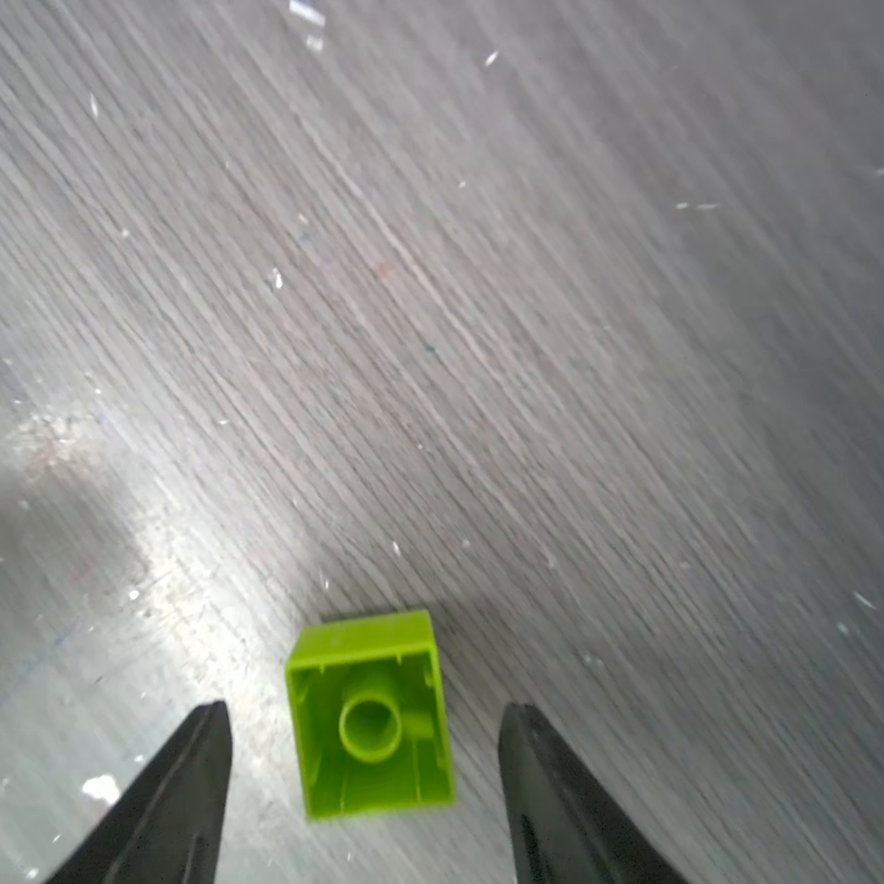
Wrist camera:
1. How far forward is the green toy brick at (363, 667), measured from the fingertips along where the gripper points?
About 0.6 in along the axis.
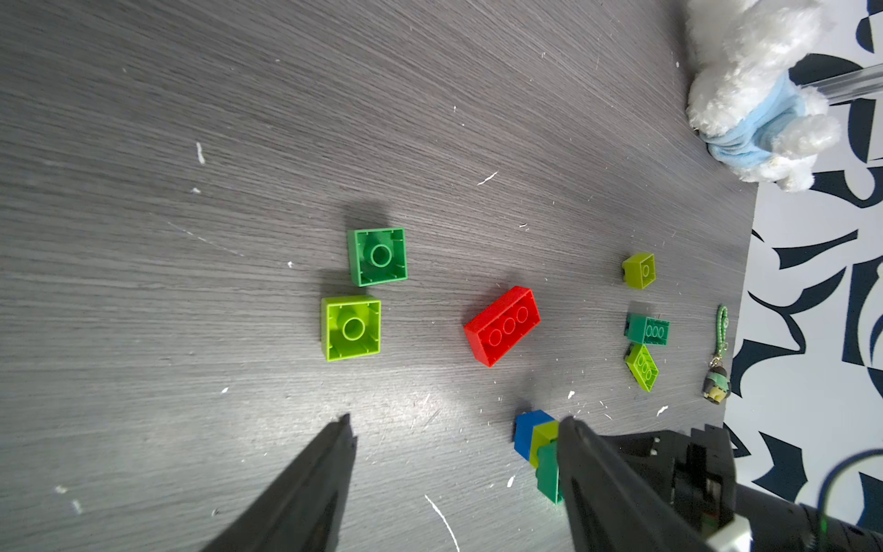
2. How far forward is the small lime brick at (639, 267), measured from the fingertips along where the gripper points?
About 10.0 in along the axis.
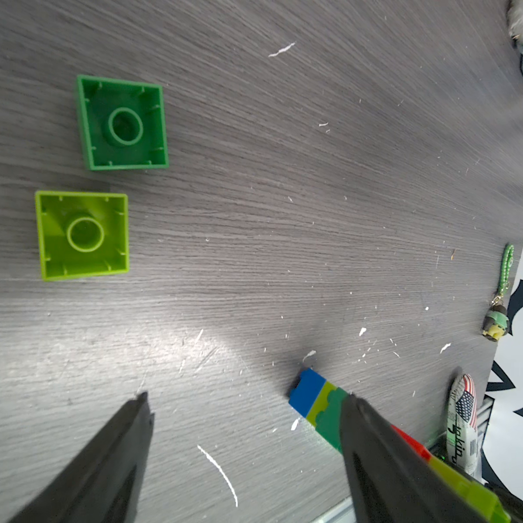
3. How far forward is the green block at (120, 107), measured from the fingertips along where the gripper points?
About 2.6 in along the axis.
